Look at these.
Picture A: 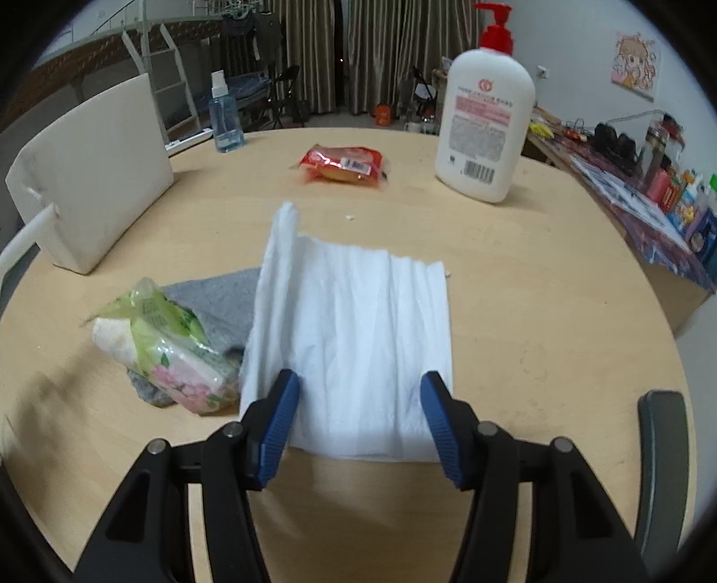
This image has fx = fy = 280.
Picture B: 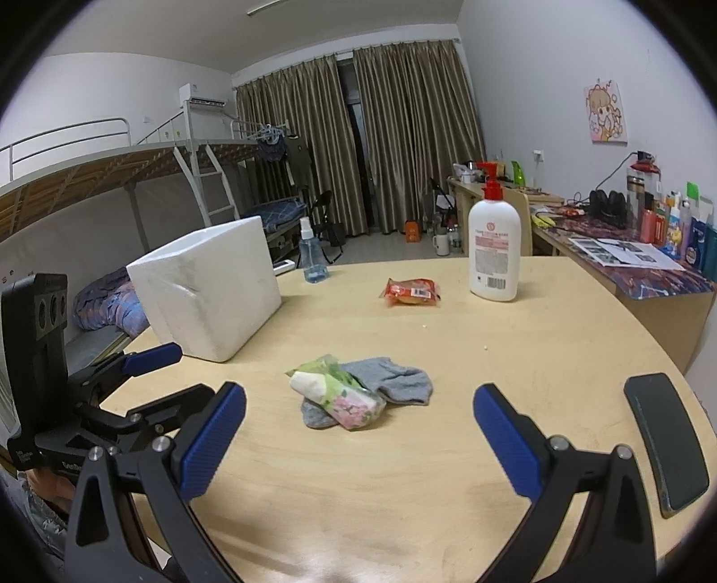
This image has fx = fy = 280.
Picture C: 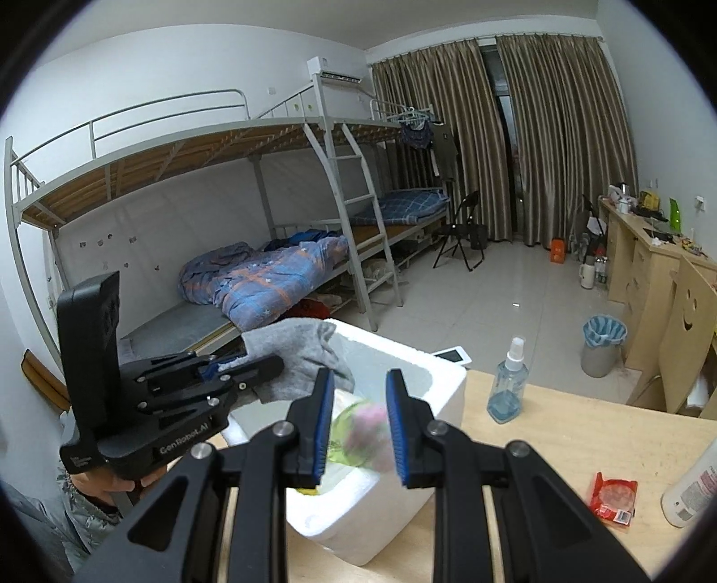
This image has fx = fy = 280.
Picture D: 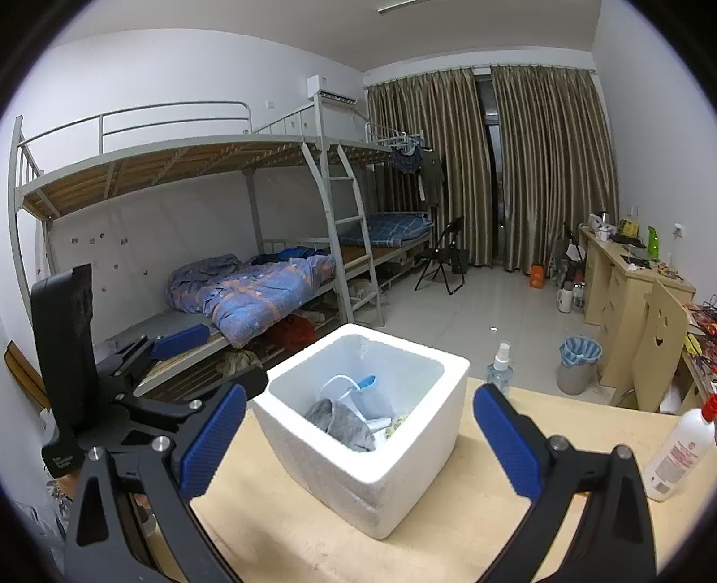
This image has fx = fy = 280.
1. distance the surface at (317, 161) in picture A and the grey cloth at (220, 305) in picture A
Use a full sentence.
In the real scene, the surface at (317, 161) in picture A and the grey cloth at (220, 305) in picture A are separated by 16.3 centimeters, point to point.
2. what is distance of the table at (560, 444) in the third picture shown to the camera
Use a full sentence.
The table at (560, 444) in the third picture shown has a depth from the camera of 24.6 centimeters.
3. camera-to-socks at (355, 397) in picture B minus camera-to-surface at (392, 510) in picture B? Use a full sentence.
The depth gap between the surface at (392, 510) in picture B and the farther socks at (355, 397) in picture B is 6.3 centimeters.
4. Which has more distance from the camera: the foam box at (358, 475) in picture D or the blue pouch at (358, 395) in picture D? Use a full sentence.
Of the blue pouch at (358, 395) in picture D and the foam box at (358, 475) in picture D, the more remote from the camera is the blue pouch.
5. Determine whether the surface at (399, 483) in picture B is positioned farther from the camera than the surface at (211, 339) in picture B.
No
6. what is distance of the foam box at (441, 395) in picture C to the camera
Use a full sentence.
The depth of the foam box at (441, 395) in picture C is 19.0 centimeters.
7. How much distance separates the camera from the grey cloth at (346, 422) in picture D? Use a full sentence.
The distance from the camera to the grey cloth at (346, 422) in picture D is 31.9 centimeters.
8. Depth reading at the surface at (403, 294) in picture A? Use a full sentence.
Along the camera's viewing axis, the surface at (403, 294) in picture A is 15.0 centimeters out.
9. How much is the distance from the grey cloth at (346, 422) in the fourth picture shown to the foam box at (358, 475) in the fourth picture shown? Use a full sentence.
Taking depth into account, the grey cloth at (346, 422) in the fourth picture shown and the foam box at (358, 475) in the fourth picture shown are 15.5 centimeters apart.
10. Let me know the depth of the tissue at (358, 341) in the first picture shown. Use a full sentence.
The picture puts the tissue at (358, 341) in the first picture shown at a depth of 13.3 centimeters.
